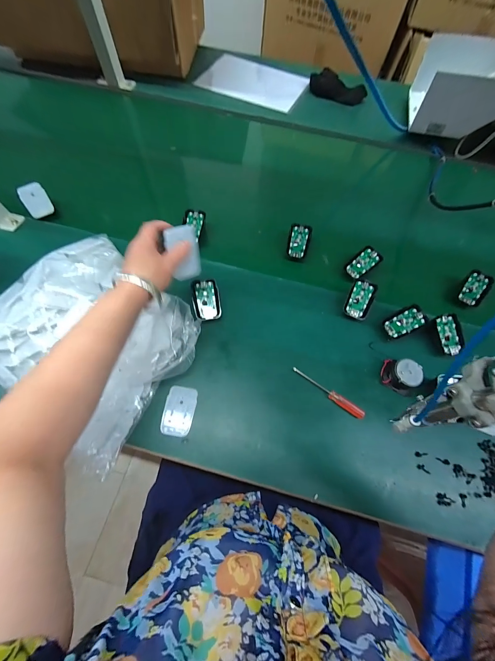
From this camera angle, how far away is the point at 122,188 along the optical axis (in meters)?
1.07

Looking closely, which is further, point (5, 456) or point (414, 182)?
point (414, 182)

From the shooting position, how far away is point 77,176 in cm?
106.1

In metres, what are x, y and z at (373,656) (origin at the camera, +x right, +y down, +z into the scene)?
(0.095, 0.246, 0.201)

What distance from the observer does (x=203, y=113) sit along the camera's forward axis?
967 millimetres

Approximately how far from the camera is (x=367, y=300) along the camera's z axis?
47.9cm

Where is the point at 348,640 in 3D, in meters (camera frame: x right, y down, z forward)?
(0.080, 0.244, 0.210)

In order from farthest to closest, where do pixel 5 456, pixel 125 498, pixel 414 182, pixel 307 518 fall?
pixel 125 498 > pixel 414 182 > pixel 307 518 > pixel 5 456

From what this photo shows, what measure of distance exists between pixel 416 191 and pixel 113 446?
2.824 feet

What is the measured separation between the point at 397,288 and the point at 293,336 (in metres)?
0.40

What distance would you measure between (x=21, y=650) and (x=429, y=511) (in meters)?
0.45

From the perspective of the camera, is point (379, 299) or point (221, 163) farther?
point (221, 163)

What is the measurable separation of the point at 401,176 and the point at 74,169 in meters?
1.16

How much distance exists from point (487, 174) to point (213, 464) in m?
1.04

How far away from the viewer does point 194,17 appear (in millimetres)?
809

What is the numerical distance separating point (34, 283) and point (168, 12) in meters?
0.76

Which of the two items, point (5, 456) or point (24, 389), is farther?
point (24, 389)

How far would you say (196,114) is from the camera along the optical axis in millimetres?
963

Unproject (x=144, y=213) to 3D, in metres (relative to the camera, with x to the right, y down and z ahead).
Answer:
(-0.428, -0.486, 1.106)

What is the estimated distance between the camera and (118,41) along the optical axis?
2.286ft

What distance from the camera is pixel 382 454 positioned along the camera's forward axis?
0.40 metres

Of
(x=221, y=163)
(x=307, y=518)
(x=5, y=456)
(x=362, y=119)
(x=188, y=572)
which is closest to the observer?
(x=5, y=456)

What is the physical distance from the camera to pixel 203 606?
20.6 cm
